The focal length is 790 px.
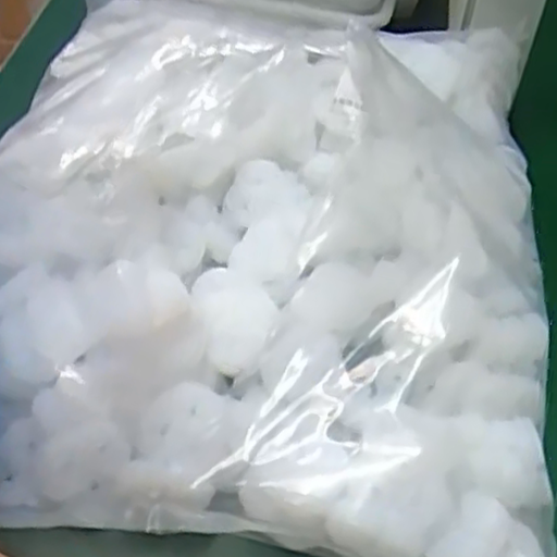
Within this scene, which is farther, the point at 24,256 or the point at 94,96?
the point at 94,96

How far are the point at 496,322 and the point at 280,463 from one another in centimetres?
13.0

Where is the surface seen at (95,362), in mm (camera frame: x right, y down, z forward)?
(-73, 34, 313)

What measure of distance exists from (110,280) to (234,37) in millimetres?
188

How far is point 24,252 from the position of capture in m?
0.35

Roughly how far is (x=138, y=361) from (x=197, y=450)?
0.04 metres

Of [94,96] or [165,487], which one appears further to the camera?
[94,96]

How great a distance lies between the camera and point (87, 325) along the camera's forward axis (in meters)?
0.31

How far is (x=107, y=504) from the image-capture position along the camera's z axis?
0.29 m

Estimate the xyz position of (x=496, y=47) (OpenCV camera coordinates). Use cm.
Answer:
(12.6, -13.3, 46.0)

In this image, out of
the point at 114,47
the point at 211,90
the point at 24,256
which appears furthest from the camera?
the point at 114,47

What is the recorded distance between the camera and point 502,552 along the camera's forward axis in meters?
0.29

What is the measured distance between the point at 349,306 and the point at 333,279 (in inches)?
0.59

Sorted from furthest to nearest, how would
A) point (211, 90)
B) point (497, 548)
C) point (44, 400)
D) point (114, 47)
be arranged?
point (114, 47), point (211, 90), point (44, 400), point (497, 548)

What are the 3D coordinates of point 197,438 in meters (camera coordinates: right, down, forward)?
(-0.032, 0.064, 0.310)

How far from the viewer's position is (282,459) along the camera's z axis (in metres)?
0.30

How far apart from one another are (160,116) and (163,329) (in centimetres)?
13.8

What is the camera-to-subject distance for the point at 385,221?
1.297 ft

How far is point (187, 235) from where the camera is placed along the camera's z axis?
0.37 m

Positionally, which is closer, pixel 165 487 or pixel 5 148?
pixel 165 487

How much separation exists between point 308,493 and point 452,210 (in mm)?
174

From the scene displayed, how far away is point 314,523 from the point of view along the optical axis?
291 millimetres

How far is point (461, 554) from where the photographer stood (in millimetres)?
287
